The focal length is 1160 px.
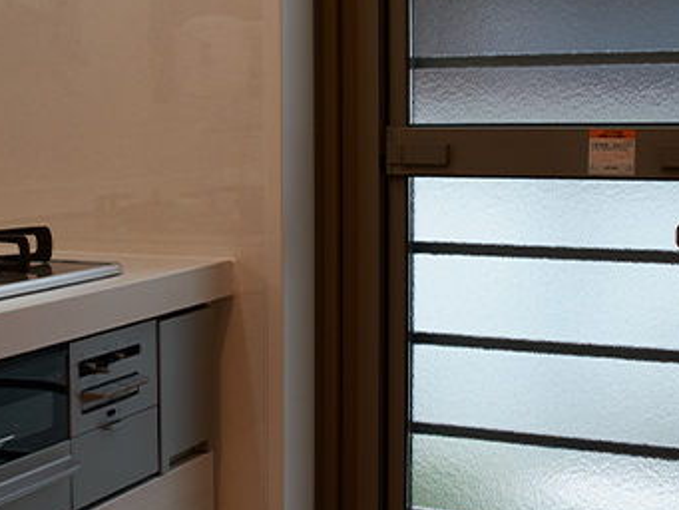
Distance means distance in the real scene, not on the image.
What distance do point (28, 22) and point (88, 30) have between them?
0.11 metres

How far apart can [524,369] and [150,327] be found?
0.54 meters

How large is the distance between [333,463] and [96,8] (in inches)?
30.0

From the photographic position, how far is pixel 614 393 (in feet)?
5.35

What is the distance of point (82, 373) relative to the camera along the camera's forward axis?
1305 mm

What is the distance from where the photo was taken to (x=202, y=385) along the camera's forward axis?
1.61m

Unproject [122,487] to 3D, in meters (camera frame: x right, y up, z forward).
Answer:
(-0.27, -0.28, 1.41)

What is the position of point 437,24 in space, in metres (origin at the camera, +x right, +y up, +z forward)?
(0.14, 0.33, 1.66)

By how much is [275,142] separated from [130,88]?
247 millimetres

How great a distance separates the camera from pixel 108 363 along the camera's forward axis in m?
1.36

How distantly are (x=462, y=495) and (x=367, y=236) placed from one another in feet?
1.30

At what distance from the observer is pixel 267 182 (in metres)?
1.60

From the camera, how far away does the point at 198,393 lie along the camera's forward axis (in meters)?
1.59

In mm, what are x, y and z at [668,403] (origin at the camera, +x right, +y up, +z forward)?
(425, -192, 1609)

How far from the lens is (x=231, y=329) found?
1.64 metres

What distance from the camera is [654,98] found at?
1568 mm

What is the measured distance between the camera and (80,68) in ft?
5.53

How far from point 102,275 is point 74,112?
1.25ft
